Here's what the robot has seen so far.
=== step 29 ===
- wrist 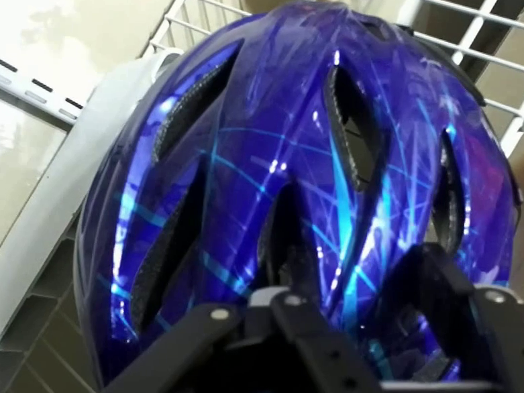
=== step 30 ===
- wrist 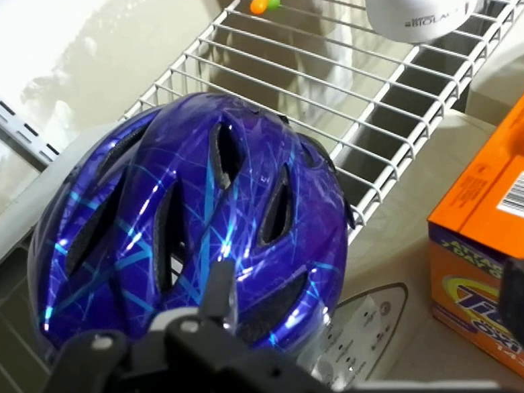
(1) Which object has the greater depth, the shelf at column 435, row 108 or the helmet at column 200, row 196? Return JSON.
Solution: {"answer": "shelf"}
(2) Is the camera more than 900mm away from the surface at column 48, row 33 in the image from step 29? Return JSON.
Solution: {"answer": false}
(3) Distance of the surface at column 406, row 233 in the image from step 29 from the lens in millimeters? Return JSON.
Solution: {"answer_mm": 162}
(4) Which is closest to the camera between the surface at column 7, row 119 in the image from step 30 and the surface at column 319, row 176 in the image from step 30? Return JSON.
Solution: {"answer": "surface at column 319, row 176 in the image from step 30"}
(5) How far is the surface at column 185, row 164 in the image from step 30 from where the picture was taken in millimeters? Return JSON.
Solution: {"answer_mm": 281}
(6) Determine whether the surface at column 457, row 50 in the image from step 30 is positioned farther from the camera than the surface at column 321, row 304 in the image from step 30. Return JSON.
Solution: {"answer": true}
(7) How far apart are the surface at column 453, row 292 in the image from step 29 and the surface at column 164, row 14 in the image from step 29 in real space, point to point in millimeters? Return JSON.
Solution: {"answer_mm": 406}
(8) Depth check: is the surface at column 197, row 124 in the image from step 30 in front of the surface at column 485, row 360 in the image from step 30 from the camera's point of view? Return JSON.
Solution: {"answer": true}
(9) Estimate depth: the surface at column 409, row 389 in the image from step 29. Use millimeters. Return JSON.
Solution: {"answer_mm": 93}
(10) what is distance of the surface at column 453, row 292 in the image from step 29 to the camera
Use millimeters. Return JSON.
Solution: {"answer_mm": 133}
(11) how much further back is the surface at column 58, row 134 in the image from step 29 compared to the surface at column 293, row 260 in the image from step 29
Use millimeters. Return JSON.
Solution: {"answer_mm": 276}
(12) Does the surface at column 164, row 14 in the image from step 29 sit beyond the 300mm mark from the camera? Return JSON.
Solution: {"answer": true}
